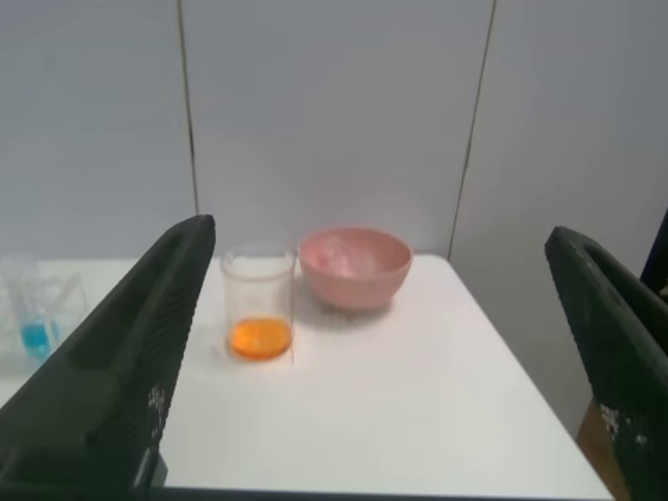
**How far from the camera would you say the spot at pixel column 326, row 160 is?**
65.4 centimetres from the camera.

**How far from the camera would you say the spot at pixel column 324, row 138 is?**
63.9 centimetres from the camera.

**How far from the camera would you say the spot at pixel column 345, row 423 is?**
41.8 centimetres from the camera.

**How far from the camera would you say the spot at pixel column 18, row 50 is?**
54.4 centimetres from the camera.

